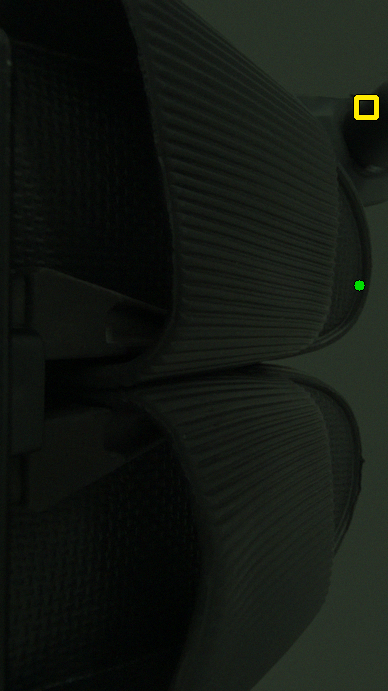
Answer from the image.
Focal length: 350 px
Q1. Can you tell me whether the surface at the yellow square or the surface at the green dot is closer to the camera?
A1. the surface at the green dot

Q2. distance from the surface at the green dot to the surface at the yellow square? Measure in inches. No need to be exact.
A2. 11 in

